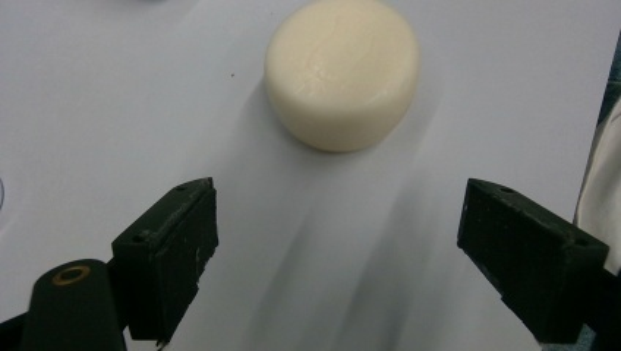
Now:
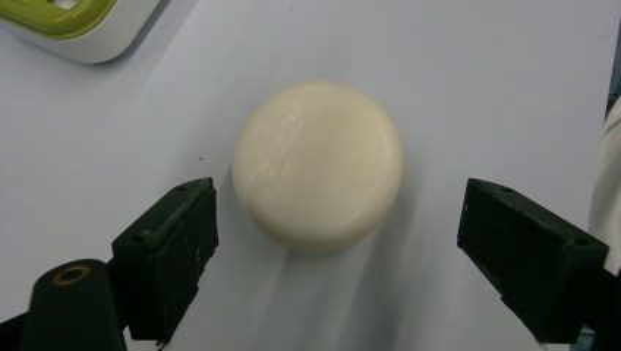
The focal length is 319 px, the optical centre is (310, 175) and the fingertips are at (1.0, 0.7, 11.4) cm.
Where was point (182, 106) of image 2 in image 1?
[220, 31]
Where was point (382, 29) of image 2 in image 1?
out of view
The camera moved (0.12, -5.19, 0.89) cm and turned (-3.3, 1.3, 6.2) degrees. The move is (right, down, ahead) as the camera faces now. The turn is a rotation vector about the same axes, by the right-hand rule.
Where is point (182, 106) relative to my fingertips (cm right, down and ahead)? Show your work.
Match in image 1: (220, 31)
Lens distortion: small
With the camera's turn undone = (220, 31) rotated by (3.3, -1.3, -6.2) degrees = (193, 19)
Shift in y = 19 − 106 = -87 px
Pixels from centre = 19 − 175 = -156 px
Depth = (focal length × move down − pixels from centre × move ahead) / shift = (319 × (-5.19) − (-156) × 0.89) / (-87) = (-1655.61 − (-138.84)) / (-87) = -1516.77 / (-87) = 17.4 cm
Right of the camera = (x − centre x) × depth / focal length = (182 − 310) × 17.4 / 319 = -7.0 cm
Down from the camera = (y − centre y) × depth / focal length = (106 − 175) × 17.4 / 319 = -3.8 cm
Offset = (right, down, depth) − fingertips = (-7.0, -3.8, 17.4) − (1.0, 0.7, 11.4) = (-8.0, -4.5, 6.0) cm
Between the fingers? no
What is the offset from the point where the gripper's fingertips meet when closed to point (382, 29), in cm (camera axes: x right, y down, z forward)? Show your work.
Match in image 1: out of view, so can't triangulate
Estimated depth ≈ 17.1 cm
Right of the camera = (x − centre x) × depth / focal length = (382 − 310) × 17.1 / 319 = 3.9 cm
Down from the camera = (y − centre y) × depth / focal length = (29 − 175) × 17.1 / 319 = -7.8 cm
Offset = (right, down, depth) − fingertips = (3.9, -7.8, 17.1) − (1.0, 0.7, 11.4) = (2.9, -8.5, 5.7) cm
Between the fingers? no
